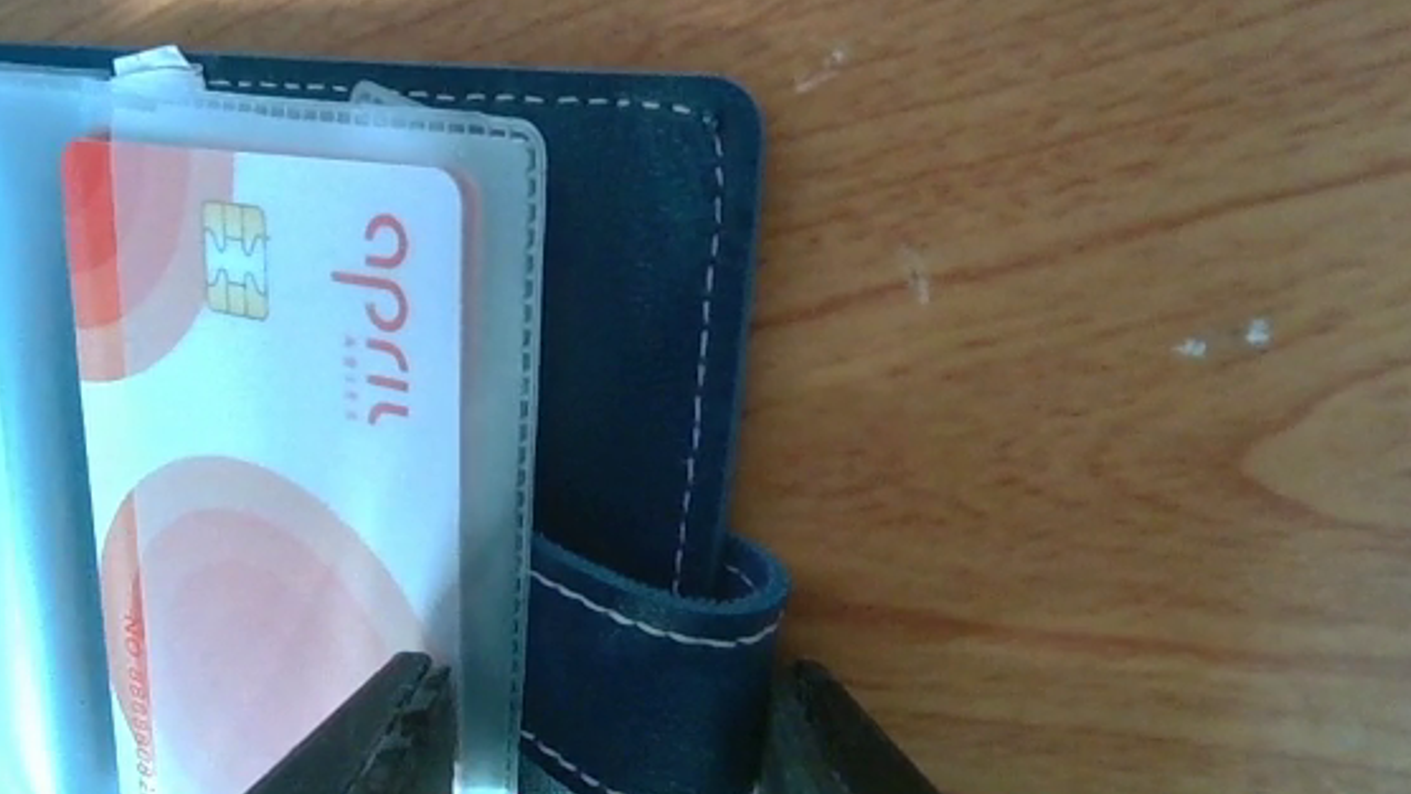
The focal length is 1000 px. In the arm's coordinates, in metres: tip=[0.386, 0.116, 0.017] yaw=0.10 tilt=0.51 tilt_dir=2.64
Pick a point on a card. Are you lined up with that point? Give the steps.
Card: pixel (267, 300)
Spot straight below the gripper: (618, 698)
Error right in the image: about -0.031 m
Error up in the image: about 0.038 m
Image right, in the arm's axes = (cos(yaw), sin(yaw)) = (cos(0.10), sin(0.10)) = (0.995, 0.100)
Image up, in the arm's axes = (-sin(yaw), cos(yaw)) = (-0.100, 0.995)
Move = error right * image right + error up * image up = -0.031 * (0.995, 0.100) + 0.038 * (-0.100, 0.995) = (-0.035, 0.035) m
Goal = tip + move = (0.386, 0.116) + (-0.035, 0.035) = (0.351, 0.151) m
Length of the move = sqrt((-0.035)^2 + 0.035^2) = 0.049 m
Lined up (within 0.02 m)? 0.049 >= 0.02, so no
